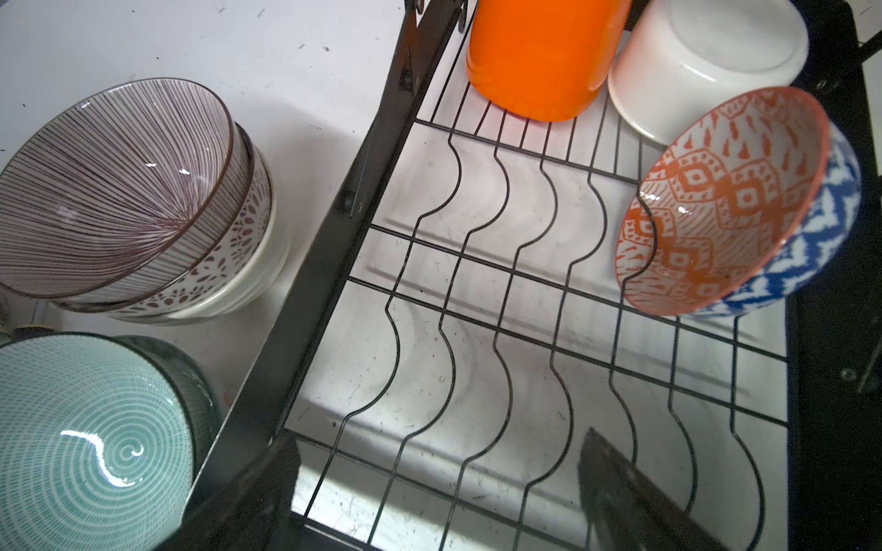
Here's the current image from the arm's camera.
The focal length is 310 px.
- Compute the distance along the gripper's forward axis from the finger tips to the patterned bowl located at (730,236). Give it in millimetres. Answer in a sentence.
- The patterned bowl located at (730,236) lies ahead of the gripper tips, along the gripper axis, by 121 mm.
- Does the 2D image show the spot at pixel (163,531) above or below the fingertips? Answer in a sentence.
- The spot at pixel (163,531) appears below the fingertips in the 2D image.
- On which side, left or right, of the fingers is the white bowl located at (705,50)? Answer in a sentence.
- Horizontally, the white bowl located at (705,50) is offset from the gripper to the right.
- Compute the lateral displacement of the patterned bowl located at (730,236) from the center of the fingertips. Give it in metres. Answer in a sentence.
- The horizontal offset in the image from the tool tip to the patterned bowl located at (730,236) is 0.19 m right.
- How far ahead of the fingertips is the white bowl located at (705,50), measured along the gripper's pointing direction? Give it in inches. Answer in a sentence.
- The approach-axis offset between the TCP and the white bowl located at (705,50) is 7 in.
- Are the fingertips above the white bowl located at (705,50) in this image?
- No.
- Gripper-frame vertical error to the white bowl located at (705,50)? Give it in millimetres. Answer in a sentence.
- For the arm to point straight at the white bowl located at (705,50), its up/down shift in the gripper's own frame is 116 mm up.
